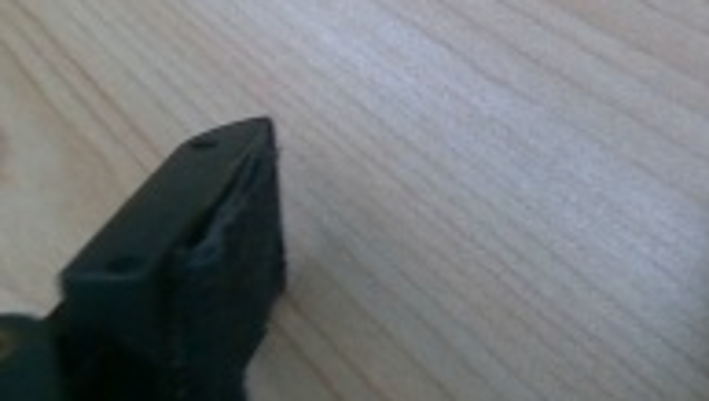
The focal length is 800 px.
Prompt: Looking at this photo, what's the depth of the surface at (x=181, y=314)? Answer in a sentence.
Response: From where the picture was taken, the surface at (x=181, y=314) is about 7 cm away.

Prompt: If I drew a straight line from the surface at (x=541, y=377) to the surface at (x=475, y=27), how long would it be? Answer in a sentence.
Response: The segment joining the surface at (x=541, y=377) and the surface at (x=475, y=27) has a length of 6 cm.

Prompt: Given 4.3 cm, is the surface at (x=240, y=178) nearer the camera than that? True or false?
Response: false

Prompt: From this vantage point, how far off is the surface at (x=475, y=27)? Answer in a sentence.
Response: The distance from the camera to the surface at (x=475, y=27) comes out to 13 cm.

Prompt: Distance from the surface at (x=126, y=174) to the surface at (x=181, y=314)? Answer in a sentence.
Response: A string stretched from the surface at (x=181, y=314) to the surface at (x=126, y=174) would measure 6 cm.

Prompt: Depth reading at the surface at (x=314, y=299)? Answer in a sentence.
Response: Along the camera's viewing axis, the surface at (x=314, y=299) is 11 cm out.

